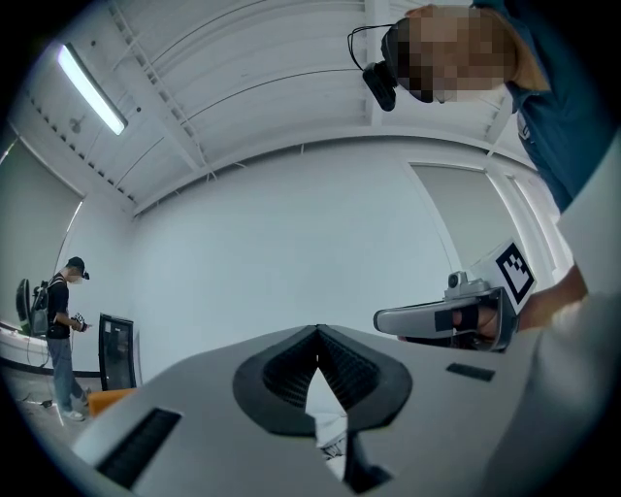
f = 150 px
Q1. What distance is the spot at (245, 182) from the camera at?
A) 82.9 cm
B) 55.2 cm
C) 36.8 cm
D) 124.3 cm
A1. D

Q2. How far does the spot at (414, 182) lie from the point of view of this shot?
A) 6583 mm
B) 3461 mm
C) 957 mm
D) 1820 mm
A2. C

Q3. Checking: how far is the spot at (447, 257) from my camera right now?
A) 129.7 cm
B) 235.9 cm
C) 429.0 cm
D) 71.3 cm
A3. D

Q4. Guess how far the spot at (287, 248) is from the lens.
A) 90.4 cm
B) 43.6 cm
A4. A

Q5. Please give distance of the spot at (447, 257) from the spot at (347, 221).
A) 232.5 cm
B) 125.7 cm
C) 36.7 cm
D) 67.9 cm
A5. D

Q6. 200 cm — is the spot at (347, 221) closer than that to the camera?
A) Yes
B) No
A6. A

